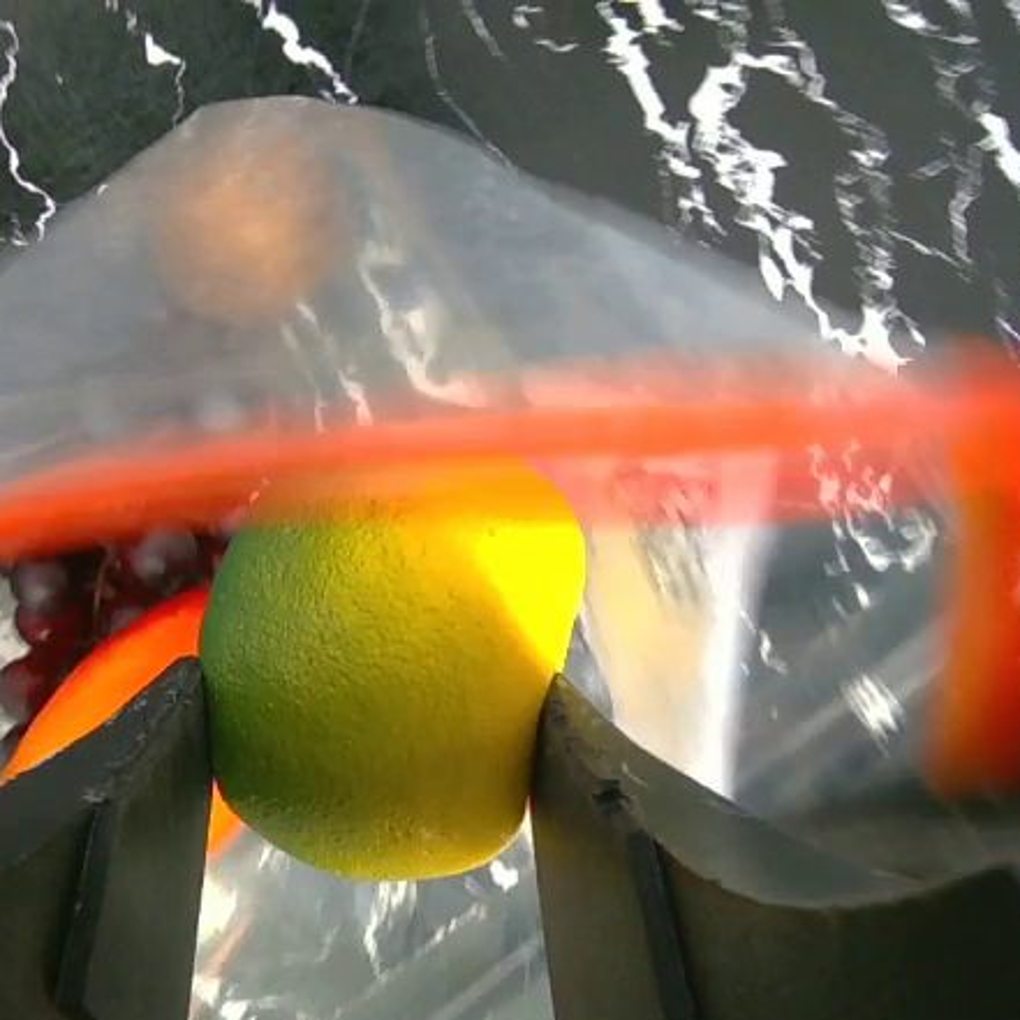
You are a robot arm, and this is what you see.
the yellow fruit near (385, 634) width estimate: 0.05 m
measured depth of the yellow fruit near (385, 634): 0.12 m
